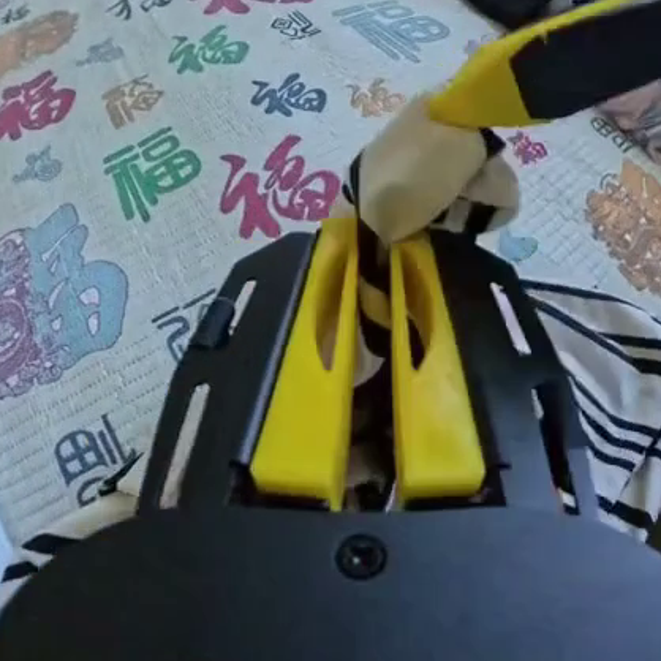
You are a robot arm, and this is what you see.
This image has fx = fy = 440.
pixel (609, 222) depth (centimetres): 39.8
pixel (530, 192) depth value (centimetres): 40.4
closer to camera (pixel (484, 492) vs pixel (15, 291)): pixel (484, 492)
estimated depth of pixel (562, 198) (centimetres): 40.4
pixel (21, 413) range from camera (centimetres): 31.2
